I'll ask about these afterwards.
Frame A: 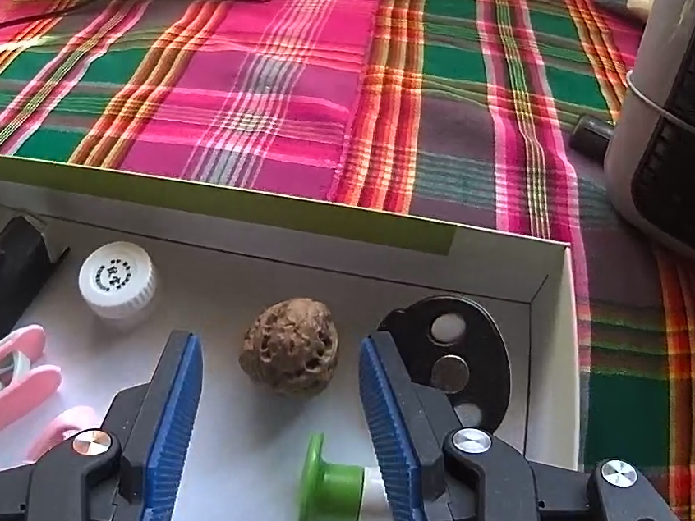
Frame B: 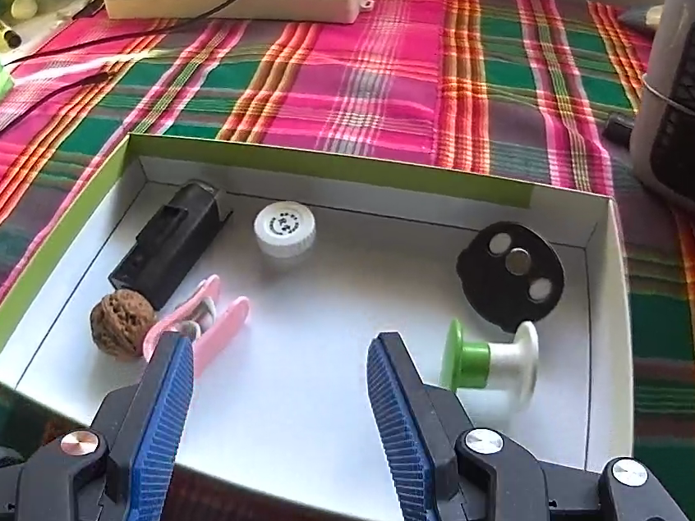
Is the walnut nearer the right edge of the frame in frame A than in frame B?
yes
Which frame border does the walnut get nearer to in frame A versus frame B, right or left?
right
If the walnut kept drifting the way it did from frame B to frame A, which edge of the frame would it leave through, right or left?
right
